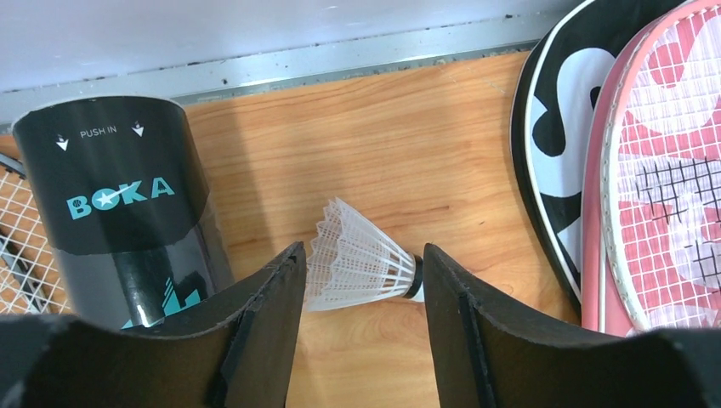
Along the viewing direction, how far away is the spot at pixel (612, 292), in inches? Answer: Roughly 7.9 inches
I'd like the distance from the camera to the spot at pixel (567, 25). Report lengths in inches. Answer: Roughly 9.1 inches
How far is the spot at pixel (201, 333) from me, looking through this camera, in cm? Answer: Roughly 6.0 centimetres
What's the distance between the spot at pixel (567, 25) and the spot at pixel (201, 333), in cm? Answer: Roughly 26.8 centimetres
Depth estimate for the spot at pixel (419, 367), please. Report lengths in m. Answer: Roughly 0.228 metres
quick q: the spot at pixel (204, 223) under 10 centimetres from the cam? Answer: No
